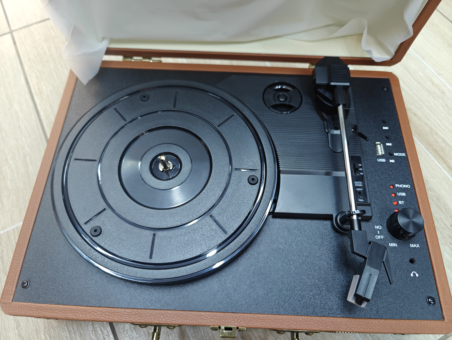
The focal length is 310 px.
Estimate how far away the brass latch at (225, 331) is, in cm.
24.6
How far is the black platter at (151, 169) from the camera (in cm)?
28.4
